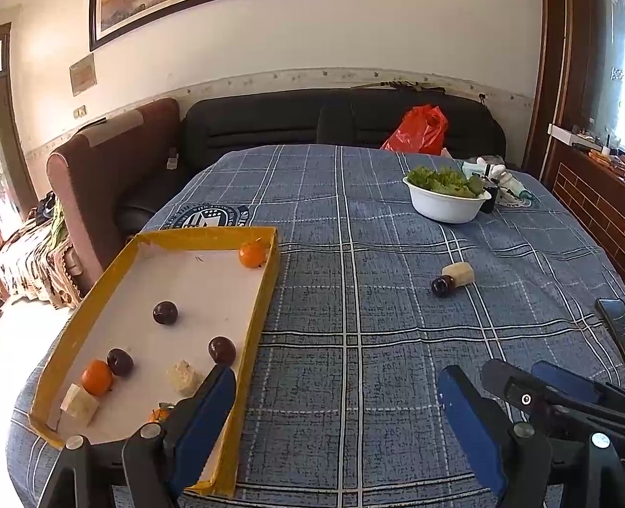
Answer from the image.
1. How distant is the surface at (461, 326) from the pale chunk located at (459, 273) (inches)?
2.7 inches
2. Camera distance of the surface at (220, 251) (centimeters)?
Roughly 41.2 centimeters.
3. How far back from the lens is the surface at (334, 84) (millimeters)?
Its depth is about 1581 millimeters.
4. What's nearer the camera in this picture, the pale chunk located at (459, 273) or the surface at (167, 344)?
The surface at (167, 344), by the look of it.
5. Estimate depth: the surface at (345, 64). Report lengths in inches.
The surface at (345, 64) sits about 59.1 inches away.
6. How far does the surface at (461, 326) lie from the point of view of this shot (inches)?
The depth is 11.3 inches.
